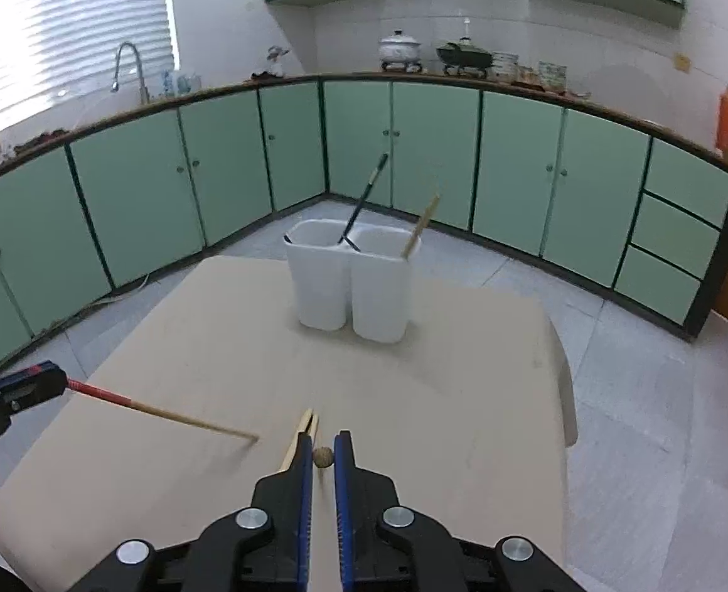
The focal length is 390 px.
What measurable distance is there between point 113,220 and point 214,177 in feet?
1.691

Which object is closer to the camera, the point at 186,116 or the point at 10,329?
the point at 10,329

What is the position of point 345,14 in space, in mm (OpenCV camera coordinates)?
(-62, -1977, 2166)

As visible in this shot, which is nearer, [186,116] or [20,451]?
[20,451]

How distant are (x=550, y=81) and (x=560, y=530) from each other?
1.654 metres

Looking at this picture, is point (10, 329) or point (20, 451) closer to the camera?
point (20, 451)

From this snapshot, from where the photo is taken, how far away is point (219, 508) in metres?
0.285

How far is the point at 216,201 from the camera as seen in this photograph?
5.587 ft

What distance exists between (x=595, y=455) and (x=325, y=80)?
6.939 ft

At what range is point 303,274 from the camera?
45.0 centimetres

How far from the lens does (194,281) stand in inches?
23.58

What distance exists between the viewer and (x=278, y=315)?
520 mm

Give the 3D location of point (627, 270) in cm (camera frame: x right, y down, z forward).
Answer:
(112.4, -14.3, 136.4)

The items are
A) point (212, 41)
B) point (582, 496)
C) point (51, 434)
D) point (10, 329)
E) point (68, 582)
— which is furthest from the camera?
point (212, 41)

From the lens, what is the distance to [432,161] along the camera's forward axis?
5.851ft

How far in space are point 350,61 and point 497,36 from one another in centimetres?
106.9

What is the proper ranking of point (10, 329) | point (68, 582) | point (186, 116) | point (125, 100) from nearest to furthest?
1. point (68, 582)
2. point (10, 329)
3. point (186, 116)
4. point (125, 100)

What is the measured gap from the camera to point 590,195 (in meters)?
1.351

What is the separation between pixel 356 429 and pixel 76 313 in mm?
1582

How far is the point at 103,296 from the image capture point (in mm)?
1425

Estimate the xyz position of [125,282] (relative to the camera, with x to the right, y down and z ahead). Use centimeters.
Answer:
(-105.0, -8.9, 148.3)

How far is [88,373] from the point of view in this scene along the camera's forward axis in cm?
108.7

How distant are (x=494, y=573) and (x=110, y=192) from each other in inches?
66.21
